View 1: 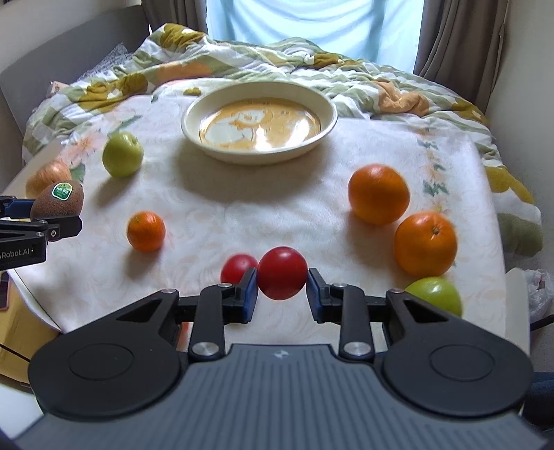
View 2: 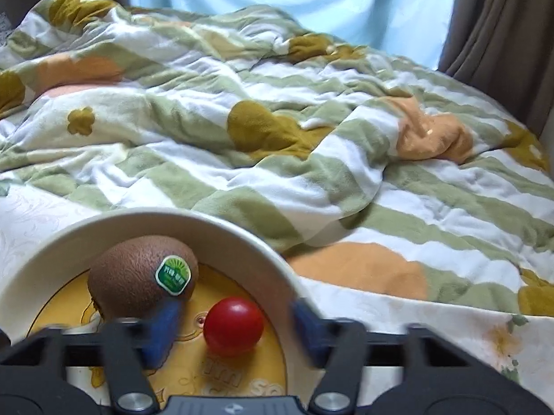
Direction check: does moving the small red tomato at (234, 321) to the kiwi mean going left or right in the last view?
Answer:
left
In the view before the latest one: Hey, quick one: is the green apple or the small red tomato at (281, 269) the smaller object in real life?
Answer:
the small red tomato
